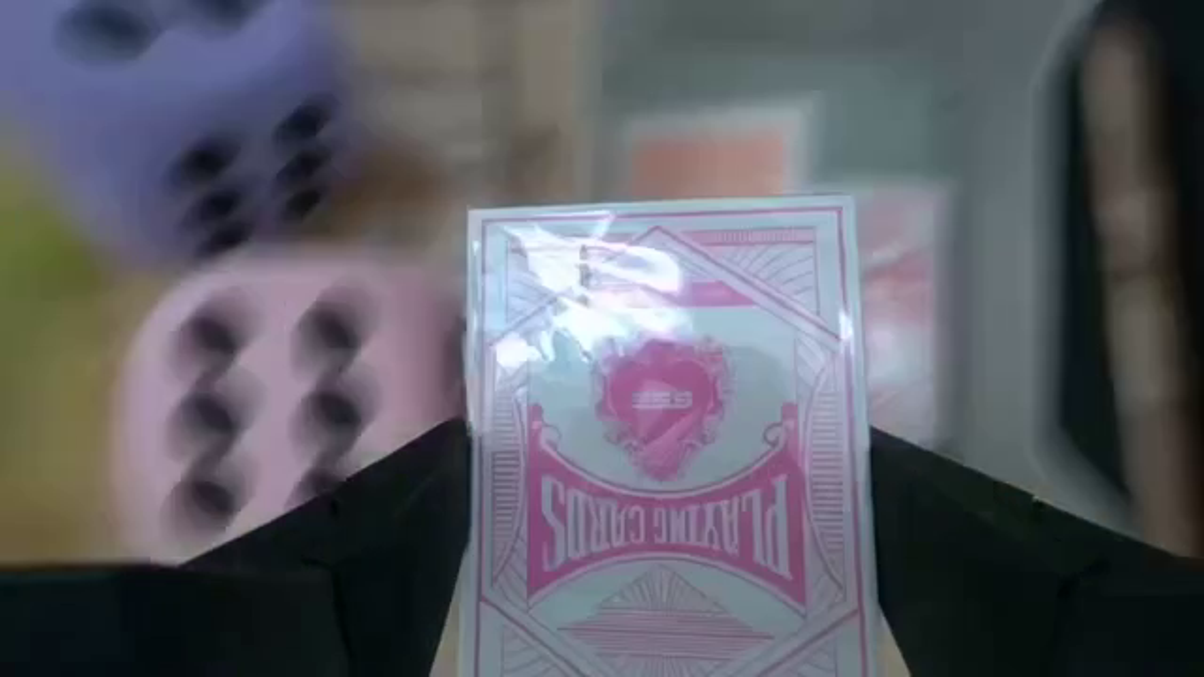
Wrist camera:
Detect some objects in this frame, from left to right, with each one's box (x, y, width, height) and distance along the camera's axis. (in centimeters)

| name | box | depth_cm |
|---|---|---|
| purple dice | [0, 0, 356, 261] | 14.8 |
| pink dice | [111, 252, 352, 308] | 14.7 |

